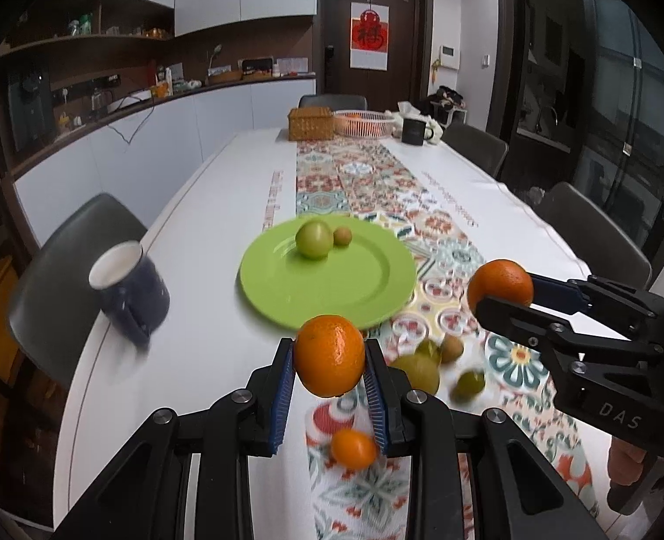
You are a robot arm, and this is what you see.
In this photo, of the black mug at (414, 130) and the dark blue mug at (131, 287), the more distant one is the black mug.
The actual distance between the green plate at (288, 296) and the white basket at (363, 123) is close to 81.4 centimeters.
The camera's distance to the green plate at (288, 296) comes out to 30.7 centimeters.
